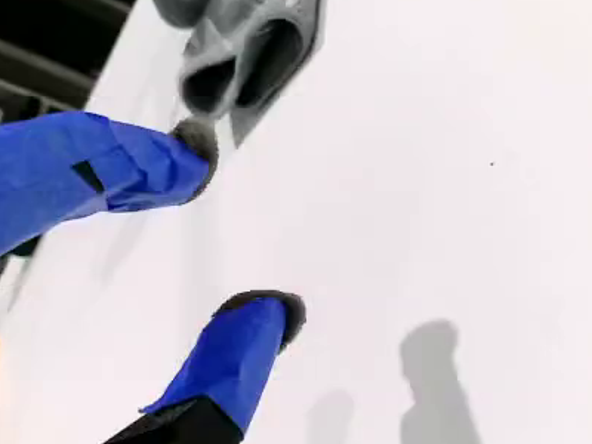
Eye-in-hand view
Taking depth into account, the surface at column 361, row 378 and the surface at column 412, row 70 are ten centimetres apart.
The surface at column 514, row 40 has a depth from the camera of eighteen centimetres.
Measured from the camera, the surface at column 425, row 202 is eighteen centimetres away.
